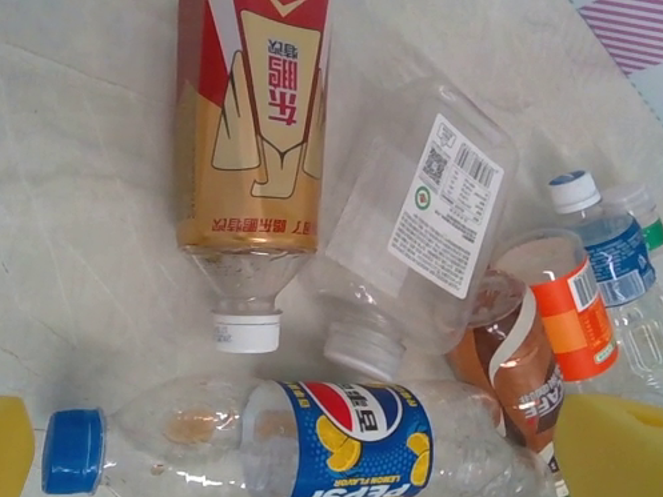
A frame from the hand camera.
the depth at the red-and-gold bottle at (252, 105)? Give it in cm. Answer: 21.2 centimeters.
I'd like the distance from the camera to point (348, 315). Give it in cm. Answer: 26.5 centimeters.
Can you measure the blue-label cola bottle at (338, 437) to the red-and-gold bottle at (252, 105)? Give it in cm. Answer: 14.8 centimeters.
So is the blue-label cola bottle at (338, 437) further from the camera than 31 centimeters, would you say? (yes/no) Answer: No.
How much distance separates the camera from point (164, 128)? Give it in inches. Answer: 10.0 inches.
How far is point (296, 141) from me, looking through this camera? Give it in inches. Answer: 8.7 inches.
